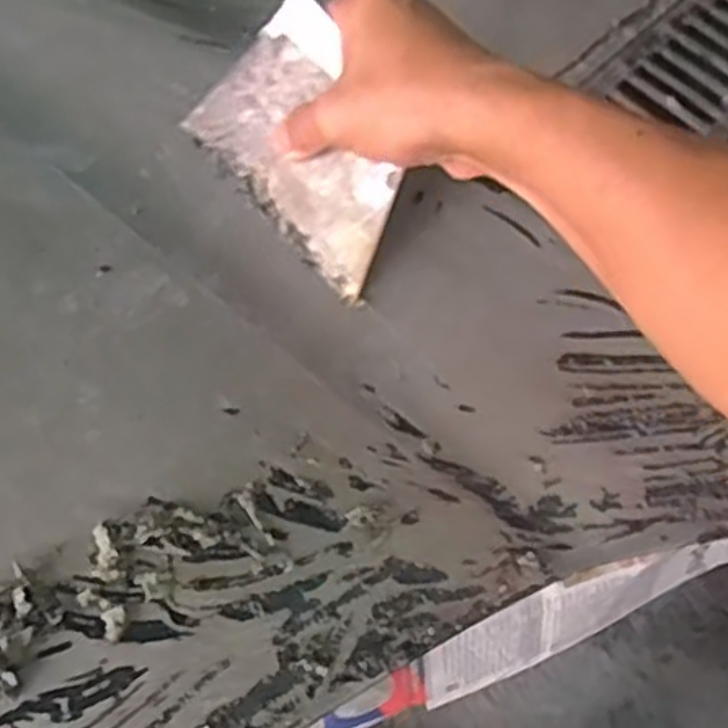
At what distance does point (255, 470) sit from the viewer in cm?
46.1

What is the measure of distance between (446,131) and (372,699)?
27.1cm

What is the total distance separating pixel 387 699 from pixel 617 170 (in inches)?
10.63

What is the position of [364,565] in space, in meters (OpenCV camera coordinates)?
(0.000, 0.097, 0.449)

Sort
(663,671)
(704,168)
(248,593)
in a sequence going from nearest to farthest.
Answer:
(704,168), (248,593), (663,671)

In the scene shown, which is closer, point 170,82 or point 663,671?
point 170,82

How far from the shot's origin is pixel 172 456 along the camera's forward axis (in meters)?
0.46

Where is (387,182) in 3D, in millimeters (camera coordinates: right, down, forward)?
(10, -90, 489)

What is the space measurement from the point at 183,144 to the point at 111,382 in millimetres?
154

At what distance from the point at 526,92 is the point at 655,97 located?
1704 millimetres

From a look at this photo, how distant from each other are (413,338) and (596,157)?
144 millimetres

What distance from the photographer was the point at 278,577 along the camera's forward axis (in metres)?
0.44

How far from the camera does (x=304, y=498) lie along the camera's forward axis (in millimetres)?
459

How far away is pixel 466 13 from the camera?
203.5cm

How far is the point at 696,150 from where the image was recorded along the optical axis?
0.40m

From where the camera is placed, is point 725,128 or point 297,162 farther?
point 725,128

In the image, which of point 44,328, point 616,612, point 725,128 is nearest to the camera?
point 44,328

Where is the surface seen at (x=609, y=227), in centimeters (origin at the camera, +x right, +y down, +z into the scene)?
(9.8, -5.3, 40.4)

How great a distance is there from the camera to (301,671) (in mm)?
420

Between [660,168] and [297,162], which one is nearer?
[660,168]

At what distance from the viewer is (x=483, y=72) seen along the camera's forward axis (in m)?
0.42

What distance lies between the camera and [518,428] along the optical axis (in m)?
0.50

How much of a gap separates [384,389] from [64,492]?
172 millimetres
